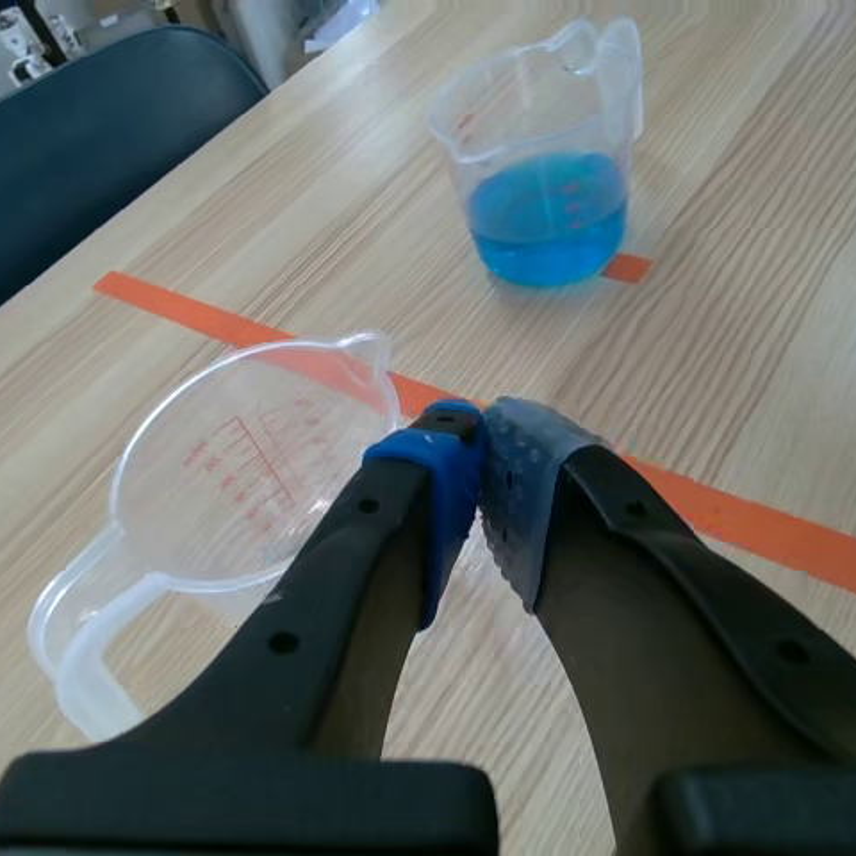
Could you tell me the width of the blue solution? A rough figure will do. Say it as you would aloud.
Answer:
Seven centimetres
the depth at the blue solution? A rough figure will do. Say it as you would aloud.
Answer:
Thirty-one centimetres
